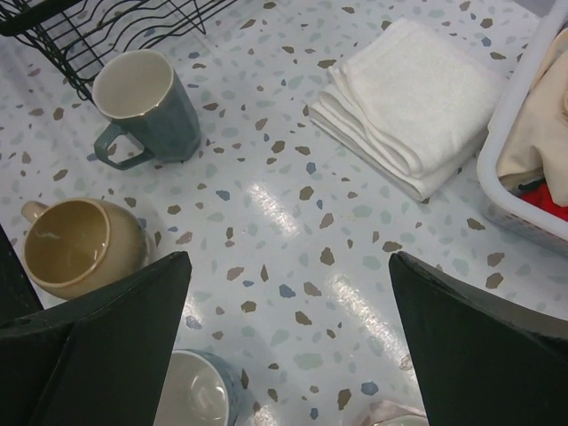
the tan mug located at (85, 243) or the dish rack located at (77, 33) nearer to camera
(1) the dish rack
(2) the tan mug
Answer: 2
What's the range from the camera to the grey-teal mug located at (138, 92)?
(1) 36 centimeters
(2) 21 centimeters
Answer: 1
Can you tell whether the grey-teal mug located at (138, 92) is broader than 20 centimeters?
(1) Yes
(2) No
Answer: 2
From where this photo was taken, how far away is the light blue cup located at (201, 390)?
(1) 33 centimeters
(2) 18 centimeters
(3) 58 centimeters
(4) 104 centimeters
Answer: 1
